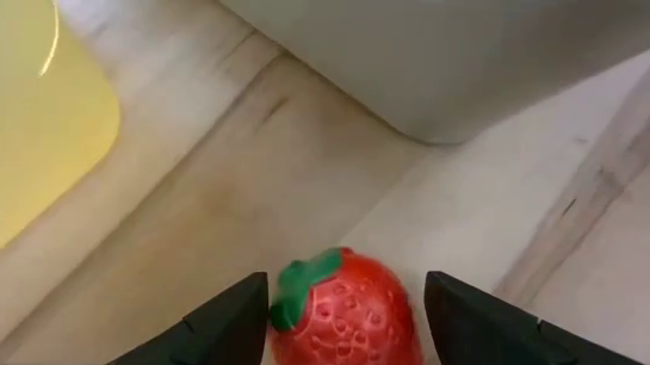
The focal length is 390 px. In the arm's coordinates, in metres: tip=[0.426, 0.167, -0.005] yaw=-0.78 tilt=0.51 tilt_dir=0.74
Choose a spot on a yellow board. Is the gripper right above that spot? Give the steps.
Yellow board: pixel (0, 131)
Going straight down, the gripper lands at: (349, 285)
Gap right in the picture ≈ -0.078 m
Gap up in the picture ≈ 0.034 m
Picture right, in the arm's axes = (cos(yaw), sin(yaw)) = (cos(-0.78), sin(-0.78)) = (0.711, -0.703)
Picture up, in the arm's axes = (-sin(yaw), cos(yaw)) = (0.703, 0.711)
Move = gap right * picture right + gap up * picture up = -0.078 * (0.711, -0.703) + 0.034 * (0.703, 0.711) = (-0.032, 0.079) m
New position = tip + move = (0.426, 0.167) + (-0.032, 0.079) = (0.394, 0.246) m
Length of the move = sqrt((-0.032)^2 + 0.079^2) = 0.085 m
Lined up (within 0.02 m)? 0.085 >= 0.02, so no
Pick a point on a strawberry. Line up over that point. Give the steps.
Strawberry: pixel (348, 325)
Going straight down, the gripper lands at: (349, 285)
Gap right in the picture ≈ -0.001 m
Gap up in the picture ≈ -0.008 m
Picture right, in the arm's axes = (cos(yaw), sin(yaw)) = (cos(-0.78), sin(-0.78)) = (0.711, -0.703)
Picture up, in the arm's axes = (-sin(yaw), cos(yaw)) = (0.703, 0.711)
Move = gap right * picture right + gap up * picture up = -0.001 * (0.711, -0.703) + (-0.008) * (0.703, 0.711) = (-0.006, -0.005) m
New position = tip + move = (0.426, 0.167) + (-0.006, -0.005) = (0.420, 0.162) m
Length of the move = sqrt((-0.006)^2 + (-0.005)^2) = 0.008 m
Already lined up (within 0.02 m)? 0.008 < 0.02, so yes
